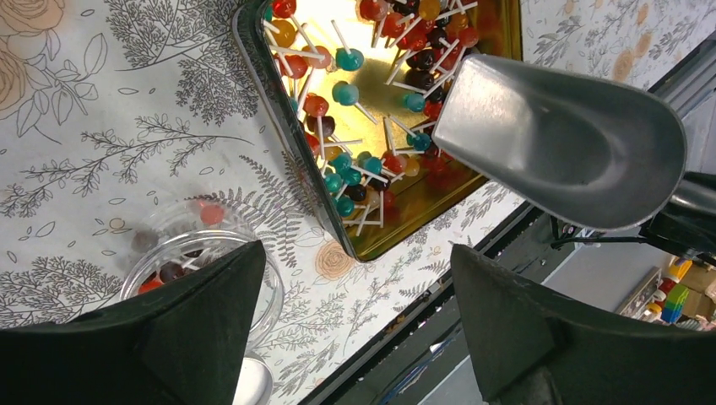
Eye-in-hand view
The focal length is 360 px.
(1) Give me the width of the silver metal scoop, please. Report lengths in centimeters.
Solution: 7.5
(2) The silver metal scoop — how long is it, in centimeters?
Solution: 13.8
(3) Estimate depth: the silver metal scoop. Report lengths in centimeters.
Solution: 22.0
